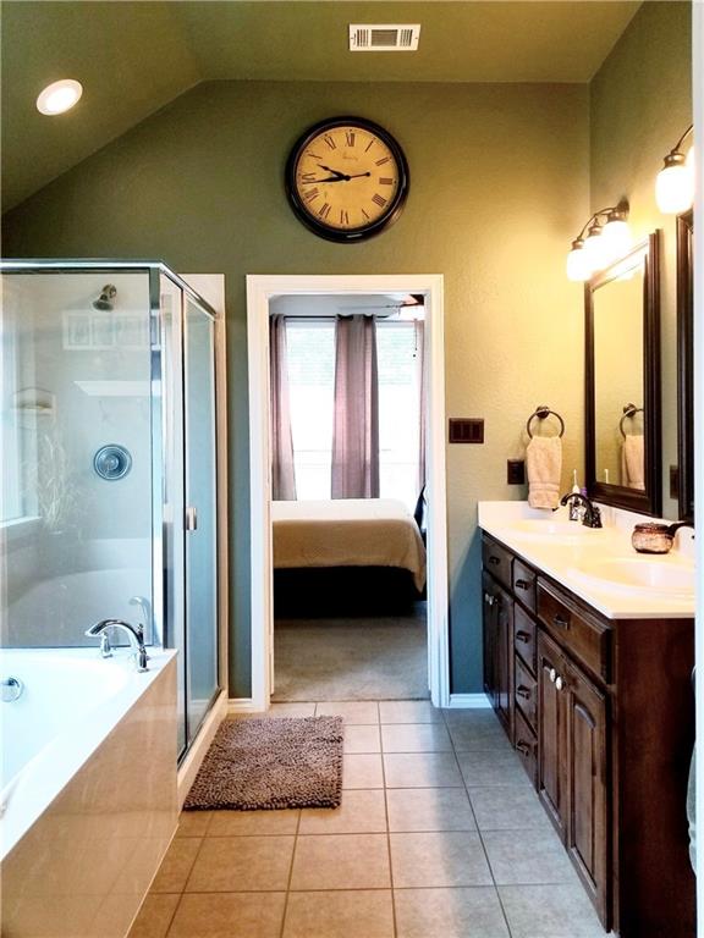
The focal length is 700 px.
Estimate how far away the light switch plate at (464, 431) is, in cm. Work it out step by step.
Opposite edges: (447, 431), (484, 431)
Real size ≈ 17.8 cm
Size in pixels = 484 - 447 = 37 px
Distance from the camera = focal length * real size / size in pixels = 700 * 17.8 / 37 = 336.8 cm
